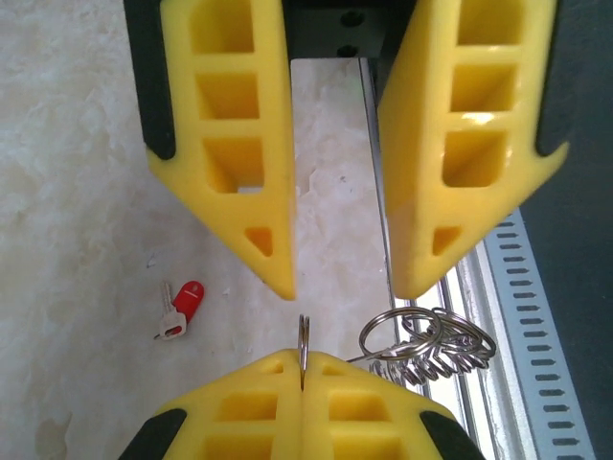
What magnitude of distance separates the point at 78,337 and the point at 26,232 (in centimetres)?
12.8

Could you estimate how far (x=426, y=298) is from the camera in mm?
321

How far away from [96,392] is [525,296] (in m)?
0.37

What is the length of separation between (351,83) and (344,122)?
5.5cm

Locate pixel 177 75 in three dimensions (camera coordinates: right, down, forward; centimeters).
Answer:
(-2.1, -2.7, 6.4)

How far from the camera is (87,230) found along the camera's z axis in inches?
14.39

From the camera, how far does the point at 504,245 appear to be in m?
0.34

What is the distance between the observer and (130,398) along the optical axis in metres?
0.30

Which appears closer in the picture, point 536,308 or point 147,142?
point 147,142

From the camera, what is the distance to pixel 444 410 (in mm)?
66

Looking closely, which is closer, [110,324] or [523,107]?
[523,107]

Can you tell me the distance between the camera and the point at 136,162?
39.5cm

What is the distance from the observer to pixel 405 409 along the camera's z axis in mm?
65

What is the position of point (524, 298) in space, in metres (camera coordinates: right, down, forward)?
(0.189, 0.055, 0.315)

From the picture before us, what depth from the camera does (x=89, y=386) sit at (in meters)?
0.31

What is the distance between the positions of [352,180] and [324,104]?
3.98 inches

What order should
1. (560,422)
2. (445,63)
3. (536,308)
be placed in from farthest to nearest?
1. (536,308)
2. (560,422)
3. (445,63)

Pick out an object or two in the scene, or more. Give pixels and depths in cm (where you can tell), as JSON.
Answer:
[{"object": "keyring", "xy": [423, 345]}, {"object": "key", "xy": [173, 325], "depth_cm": 32.0}, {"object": "tabletop", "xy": [77, 191], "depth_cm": 38.5}]
